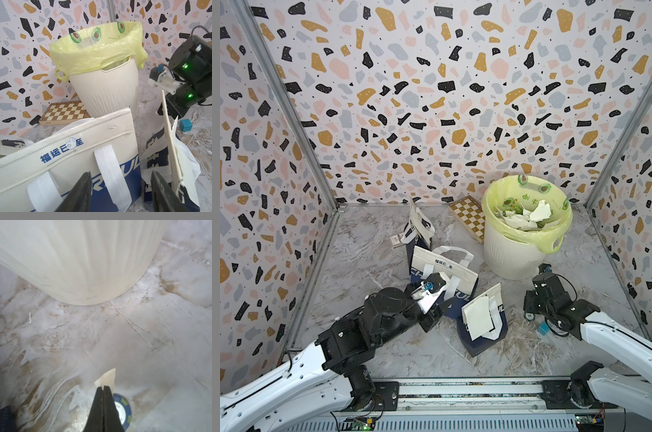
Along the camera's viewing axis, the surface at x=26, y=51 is 54.8 centimeters out.
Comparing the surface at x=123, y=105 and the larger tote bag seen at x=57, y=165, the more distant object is the surface at x=123, y=105.
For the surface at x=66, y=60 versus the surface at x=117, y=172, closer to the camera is the surface at x=117, y=172.
